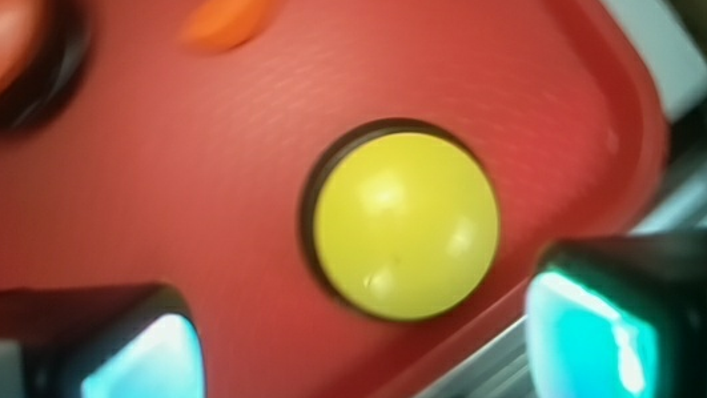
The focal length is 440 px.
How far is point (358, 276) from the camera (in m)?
0.163
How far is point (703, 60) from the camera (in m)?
0.218
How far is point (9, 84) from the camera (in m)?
0.171
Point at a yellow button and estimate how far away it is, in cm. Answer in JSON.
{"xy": [406, 224], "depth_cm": 16.5}
